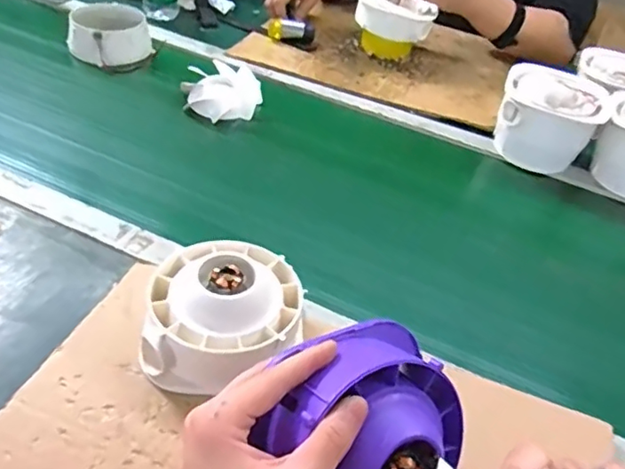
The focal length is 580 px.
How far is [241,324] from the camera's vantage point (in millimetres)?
463

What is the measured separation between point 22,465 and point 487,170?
702 mm

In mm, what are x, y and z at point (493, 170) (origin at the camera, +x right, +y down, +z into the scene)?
(263, -92, 841)

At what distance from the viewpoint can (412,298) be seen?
655 millimetres

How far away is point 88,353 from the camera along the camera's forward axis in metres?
0.483

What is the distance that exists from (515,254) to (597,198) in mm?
168

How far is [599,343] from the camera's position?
0.670m

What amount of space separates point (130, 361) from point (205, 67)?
0.498 meters

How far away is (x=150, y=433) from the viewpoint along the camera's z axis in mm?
436

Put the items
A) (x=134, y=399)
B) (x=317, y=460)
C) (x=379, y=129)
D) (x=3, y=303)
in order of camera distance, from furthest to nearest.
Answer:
(x=379, y=129) > (x=3, y=303) > (x=134, y=399) > (x=317, y=460)

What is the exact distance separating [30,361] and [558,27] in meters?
0.953

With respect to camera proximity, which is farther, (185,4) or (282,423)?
(185,4)

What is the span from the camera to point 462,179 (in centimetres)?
91.5

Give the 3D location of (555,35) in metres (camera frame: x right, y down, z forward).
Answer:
(0.418, -0.343, 0.995)

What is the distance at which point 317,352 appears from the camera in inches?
13.60

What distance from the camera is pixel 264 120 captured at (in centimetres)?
83.9

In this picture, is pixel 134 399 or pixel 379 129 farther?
pixel 379 129

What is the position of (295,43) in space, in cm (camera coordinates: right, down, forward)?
(-3.0, -32.7, 99.0)

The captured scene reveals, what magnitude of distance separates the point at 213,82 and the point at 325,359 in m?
0.577

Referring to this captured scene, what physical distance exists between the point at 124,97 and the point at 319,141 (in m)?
0.293

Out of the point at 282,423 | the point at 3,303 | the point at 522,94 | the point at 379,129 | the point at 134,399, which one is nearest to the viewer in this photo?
the point at 282,423

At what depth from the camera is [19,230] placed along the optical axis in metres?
0.583

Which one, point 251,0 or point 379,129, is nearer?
point 379,129
